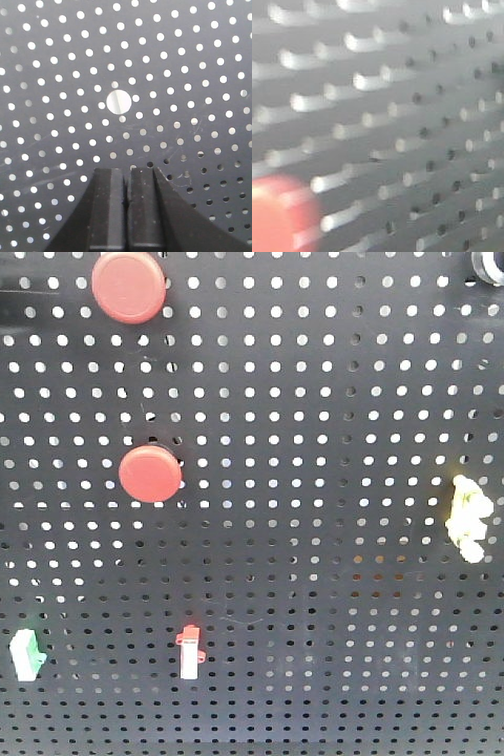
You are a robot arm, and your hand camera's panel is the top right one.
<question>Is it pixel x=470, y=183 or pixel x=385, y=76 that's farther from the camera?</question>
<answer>pixel x=470, y=183</answer>
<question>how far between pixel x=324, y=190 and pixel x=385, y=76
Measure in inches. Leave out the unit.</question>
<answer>2.2</answer>
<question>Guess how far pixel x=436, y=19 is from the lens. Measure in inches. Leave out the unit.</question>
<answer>10.8</answer>
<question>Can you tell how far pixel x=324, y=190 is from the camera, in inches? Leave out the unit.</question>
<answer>9.0</answer>
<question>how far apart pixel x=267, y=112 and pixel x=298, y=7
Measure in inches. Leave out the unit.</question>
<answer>1.6</answer>
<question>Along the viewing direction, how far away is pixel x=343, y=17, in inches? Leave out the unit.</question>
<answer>9.2</answer>
